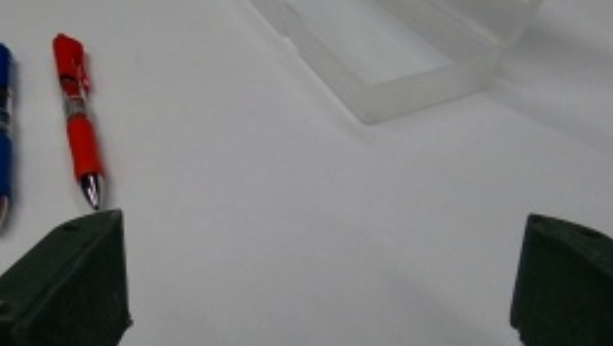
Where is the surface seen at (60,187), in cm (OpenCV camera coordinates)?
(-10.1, 0.6, 20.7)

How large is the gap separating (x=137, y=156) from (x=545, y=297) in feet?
0.575

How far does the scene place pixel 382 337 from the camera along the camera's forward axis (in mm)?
157

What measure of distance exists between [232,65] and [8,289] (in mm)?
223

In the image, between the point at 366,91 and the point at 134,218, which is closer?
the point at 134,218

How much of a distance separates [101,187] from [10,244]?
0.128 feet

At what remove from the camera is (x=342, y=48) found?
28.6 cm

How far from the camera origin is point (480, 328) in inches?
6.32

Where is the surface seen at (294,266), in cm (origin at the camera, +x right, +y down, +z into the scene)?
(-0.4, 3.2, 17.7)

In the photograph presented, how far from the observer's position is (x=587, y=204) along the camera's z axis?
0.658ft

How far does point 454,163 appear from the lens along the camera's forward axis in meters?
0.218

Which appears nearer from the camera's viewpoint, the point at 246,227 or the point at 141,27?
the point at 246,227

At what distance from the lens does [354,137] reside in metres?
0.230

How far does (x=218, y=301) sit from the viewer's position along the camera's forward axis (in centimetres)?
16.6

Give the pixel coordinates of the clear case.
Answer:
(373, 15)

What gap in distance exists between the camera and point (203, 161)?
21.8 centimetres

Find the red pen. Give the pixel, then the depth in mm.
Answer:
(77, 118), 224 mm

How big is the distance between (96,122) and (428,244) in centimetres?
15.9
